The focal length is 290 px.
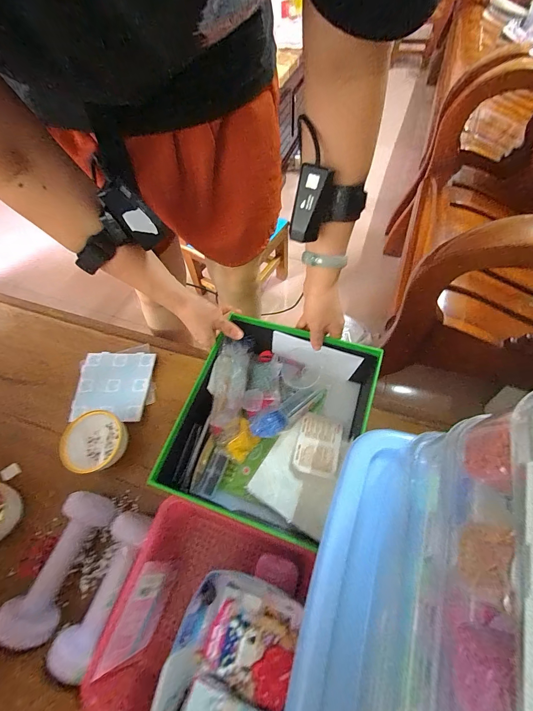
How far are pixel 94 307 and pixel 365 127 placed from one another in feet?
4.633

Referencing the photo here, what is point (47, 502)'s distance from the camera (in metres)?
0.495

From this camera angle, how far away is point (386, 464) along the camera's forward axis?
12.02 inches

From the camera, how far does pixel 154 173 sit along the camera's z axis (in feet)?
1.254

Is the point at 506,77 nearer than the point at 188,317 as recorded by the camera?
No

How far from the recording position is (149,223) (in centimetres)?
31.3

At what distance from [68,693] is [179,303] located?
1.558ft

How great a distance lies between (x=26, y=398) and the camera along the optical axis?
0.579 m

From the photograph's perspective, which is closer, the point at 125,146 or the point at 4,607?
the point at 125,146

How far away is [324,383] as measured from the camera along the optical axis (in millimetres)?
537

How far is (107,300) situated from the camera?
1.396m

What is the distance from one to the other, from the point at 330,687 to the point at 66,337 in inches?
28.11

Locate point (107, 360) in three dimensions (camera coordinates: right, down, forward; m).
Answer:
(-0.325, 0.010, 0.599)

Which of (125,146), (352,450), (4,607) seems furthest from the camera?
(4,607)

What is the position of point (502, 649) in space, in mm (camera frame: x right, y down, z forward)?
(86, 107, 106)

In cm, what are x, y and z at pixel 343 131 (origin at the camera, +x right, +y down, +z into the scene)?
(7.2, -21.2, 27.6)

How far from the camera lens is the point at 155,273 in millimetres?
374

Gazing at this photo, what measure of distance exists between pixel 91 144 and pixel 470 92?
98.6 centimetres

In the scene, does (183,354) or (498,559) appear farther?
(183,354)

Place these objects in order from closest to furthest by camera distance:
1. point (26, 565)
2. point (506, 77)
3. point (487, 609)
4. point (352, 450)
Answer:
point (487, 609) < point (352, 450) < point (26, 565) < point (506, 77)

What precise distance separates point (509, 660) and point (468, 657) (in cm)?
2.3

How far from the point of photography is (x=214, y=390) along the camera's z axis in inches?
17.51

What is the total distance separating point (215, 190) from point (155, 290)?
0.588 ft
